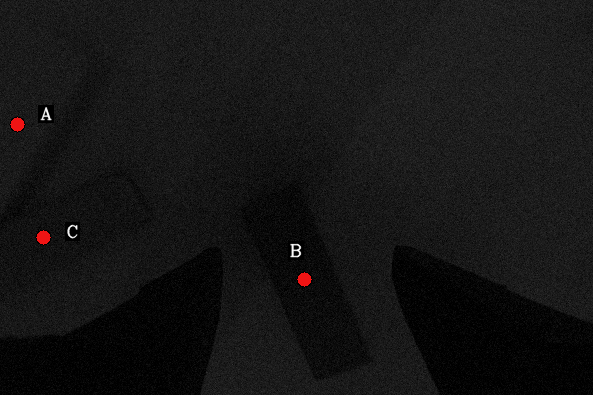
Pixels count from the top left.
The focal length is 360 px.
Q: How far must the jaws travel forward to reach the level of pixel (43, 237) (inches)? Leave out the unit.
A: 0.9
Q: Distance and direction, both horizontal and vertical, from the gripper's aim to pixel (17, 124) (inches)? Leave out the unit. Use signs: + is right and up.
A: -4.3, 1.4
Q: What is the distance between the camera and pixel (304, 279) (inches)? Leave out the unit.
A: 5.6
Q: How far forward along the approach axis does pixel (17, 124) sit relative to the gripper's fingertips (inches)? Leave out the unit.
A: 1.6
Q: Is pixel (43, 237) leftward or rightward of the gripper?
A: left
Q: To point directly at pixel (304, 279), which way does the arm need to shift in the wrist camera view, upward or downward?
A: down
